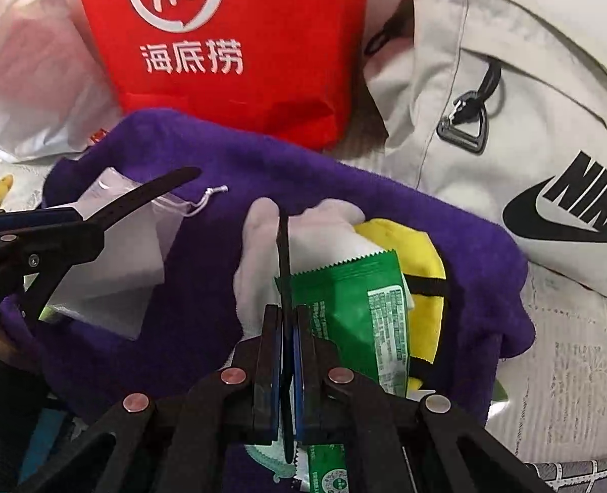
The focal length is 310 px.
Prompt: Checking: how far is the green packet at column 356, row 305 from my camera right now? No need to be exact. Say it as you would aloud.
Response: one hundred twenty-five millimetres

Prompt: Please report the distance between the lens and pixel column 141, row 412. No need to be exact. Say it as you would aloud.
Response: sixty-one millimetres

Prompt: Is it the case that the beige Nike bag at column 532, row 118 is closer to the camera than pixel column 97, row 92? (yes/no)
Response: yes

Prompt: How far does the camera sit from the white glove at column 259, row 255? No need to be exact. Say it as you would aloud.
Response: one hundred thirty-four millimetres

